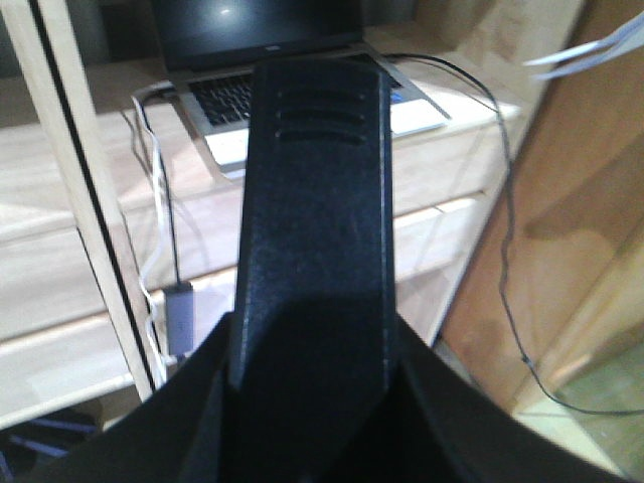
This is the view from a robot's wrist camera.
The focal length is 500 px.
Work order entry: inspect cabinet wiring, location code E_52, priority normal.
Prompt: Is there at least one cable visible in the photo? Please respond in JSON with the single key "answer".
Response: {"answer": "yes"}

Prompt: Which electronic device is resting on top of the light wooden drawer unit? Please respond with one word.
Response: Laptop

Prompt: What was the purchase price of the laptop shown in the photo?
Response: The photo cannot show that.

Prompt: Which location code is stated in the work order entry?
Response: E_52

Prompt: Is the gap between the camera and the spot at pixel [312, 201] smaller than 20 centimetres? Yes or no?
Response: yes

